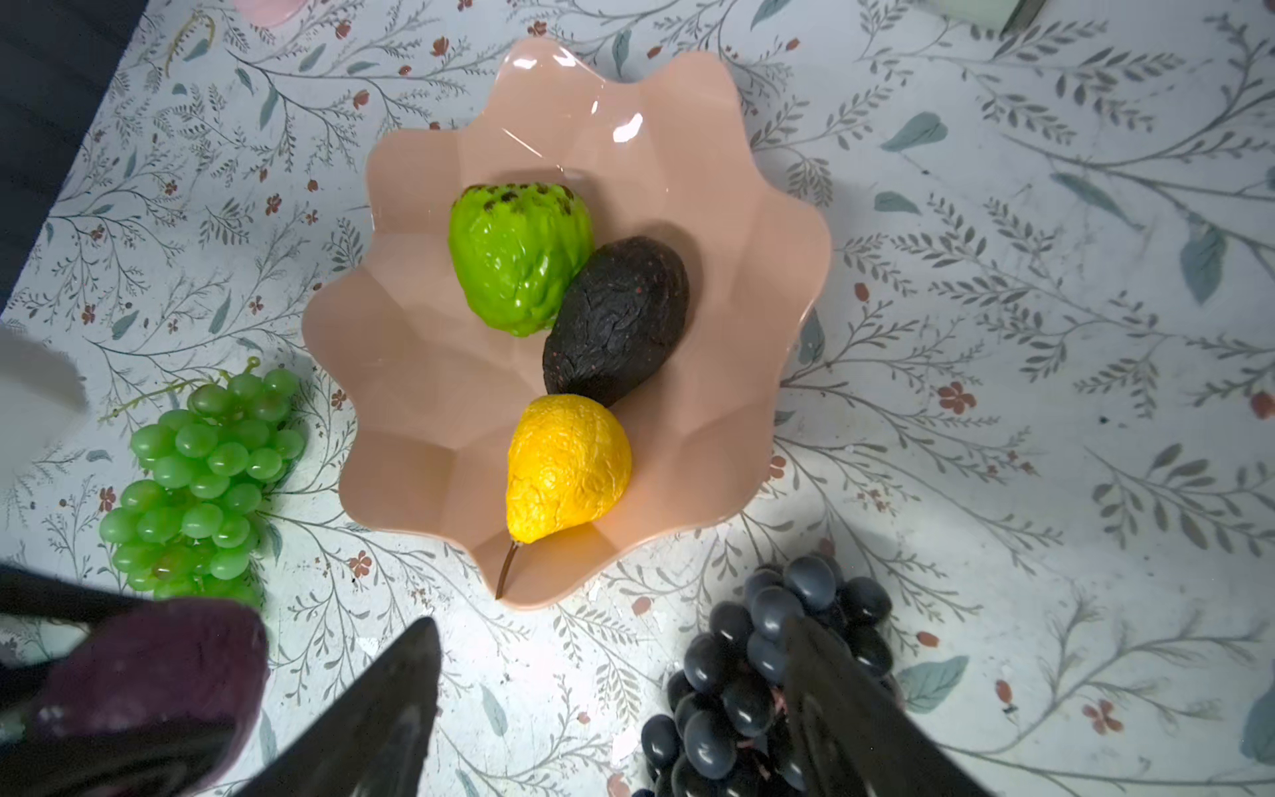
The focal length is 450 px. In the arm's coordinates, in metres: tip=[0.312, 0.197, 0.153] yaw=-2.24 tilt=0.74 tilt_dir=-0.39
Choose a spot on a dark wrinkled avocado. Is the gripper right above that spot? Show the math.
Dark wrinkled avocado: pixel (617, 321)
Where the gripper would land: (687, 566)
Offset right in the picture: about -0.021 m
Offset up in the picture: about 0.102 m
Picture right, in the arm's axes = (cos(yaw), sin(yaw)) = (cos(-2.24), sin(-2.24)) = (-0.620, -0.784)
Picture up, in the arm's axes = (-sin(yaw), cos(yaw)) = (0.784, -0.620)
Move = offset right * picture right + offset up * picture up = -0.021 * (-0.620, -0.784) + 0.102 * (0.784, -0.620) = (0.093, -0.047) m
Target = tip + move = (0.312, 0.197) + (0.093, -0.047) = (0.405, 0.150) m
Distance to move = sqrt(0.093^2 + (-0.047)^2) = 0.104 m
Lined up (within 0.02 m)? 0.104 >= 0.02, so no
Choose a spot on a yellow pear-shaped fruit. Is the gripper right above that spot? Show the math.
Yellow pear-shaped fruit: pixel (564, 468)
Where the gripper would land: (687, 566)
Offset right in the picture: about -0.040 m
Offset up in the picture: about 0.041 m
Picture right, in the arm's axes = (cos(yaw), sin(yaw)) = (cos(-2.24), sin(-2.24)) = (-0.620, -0.784)
Picture up, in the arm's axes = (-sin(yaw), cos(yaw)) = (0.784, -0.620)
Move = offset right * picture right + offset up * picture up = -0.040 * (-0.620, -0.784) + 0.041 * (0.784, -0.620) = (0.057, 0.006) m
Target = tip + move = (0.312, 0.197) + (0.057, 0.006) = (0.369, 0.203) m
Distance to move = sqrt(0.057^2 + 0.006^2) = 0.057 m
Lined up (within 0.02 m)? 0.057 >= 0.02, so no
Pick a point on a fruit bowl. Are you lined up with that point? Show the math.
Fruit bowl: pixel (413, 387)
Where the gripper would land: (687, 566)
Offset right in the picture: about -0.144 m
Offset up in the picture: about 0.087 m
Picture right, in the arm's axes = (cos(yaw), sin(yaw)) = (cos(-2.24), sin(-2.24)) = (-0.620, -0.784)
Picture up, in the arm's axes = (-sin(yaw), cos(yaw)) = (0.784, -0.620)
Move = offset right * picture right + offset up * picture up = -0.144 * (-0.620, -0.784) + 0.087 * (0.784, -0.620) = (0.157, 0.059) m
Target = tip + move = (0.312, 0.197) + (0.157, 0.059) = (0.469, 0.256) m
Distance to move = sqrt(0.157^2 + 0.059^2) = 0.168 m
Lined up (within 0.02 m)? 0.168 >= 0.02, so no
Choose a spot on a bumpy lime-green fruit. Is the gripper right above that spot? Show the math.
Bumpy lime-green fruit: pixel (520, 260)
Where the gripper would land: (687, 566)
Offset right in the picture: about -0.063 m
Offset up in the picture: about 0.130 m
Picture right, in the arm's axes = (cos(yaw), sin(yaw)) = (cos(-2.24), sin(-2.24)) = (-0.620, -0.784)
Picture up, in the arm's axes = (-sin(yaw), cos(yaw)) = (0.784, -0.620)
Move = offset right * picture right + offset up * picture up = -0.063 * (-0.620, -0.784) + 0.130 * (0.784, -0.620) = (0.141, -0.031) m
Target = tip + move = (0.312, 0.197) + (0.141, -0.031) = (0.453, 0.166) m
Distance to move = sqrt(0.141^2 + (-0.031)^2) = 0.144 m
Lined up (within 0.02 m)? 0.144 >= 0.02, so no
